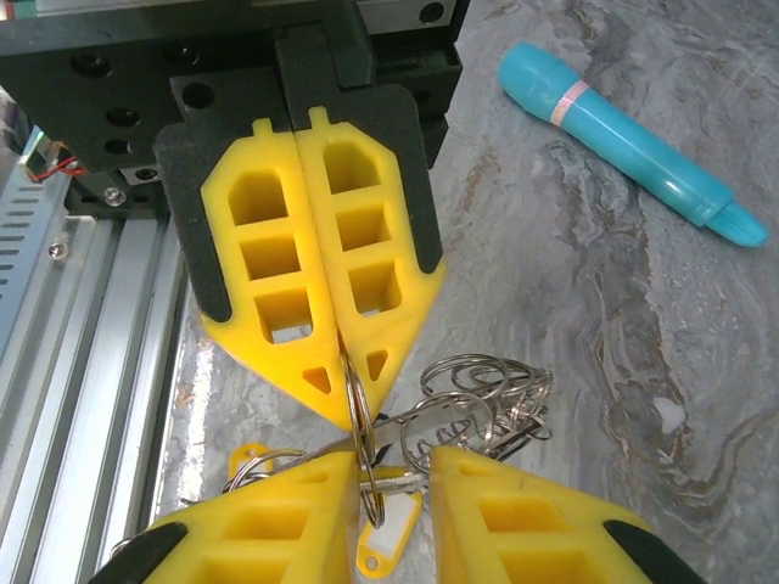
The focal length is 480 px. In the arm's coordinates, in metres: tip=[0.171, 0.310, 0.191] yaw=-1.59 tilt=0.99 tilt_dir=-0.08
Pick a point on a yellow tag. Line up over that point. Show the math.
Yellow tag: pixel (384, 542)
Going straight down, the gripper lands at: (366, 536)
Error right in the picture: about 0.008 m
Error up in the picture: about -0.003 m
Picture right, in the arm's axes = (cos(yaw), sin(yaw)) = (cos(-1.59), sin(-1.59)) = (-0.019, -1.000)
Picture up, in the arm's axes = (-sin(yaw), cos(yaw)) = (1.000, -0.019)
Move = error right * picture right + error up * picture up = 0.008 * (-0.019, -1.000) + (-0.003) * (1.000, -0.019) = (-0.003, -0.008) m
New position = tip + move = (0.171, 0.310) + (-0.003, -0.008) = (0.168, 0.302) m
Distance to move = sqrt((-0.003)^2 + (-0.008)^2) = 0.009 m
Already lined up (within 0.02 m)? 0.009 < 0.02, so yes
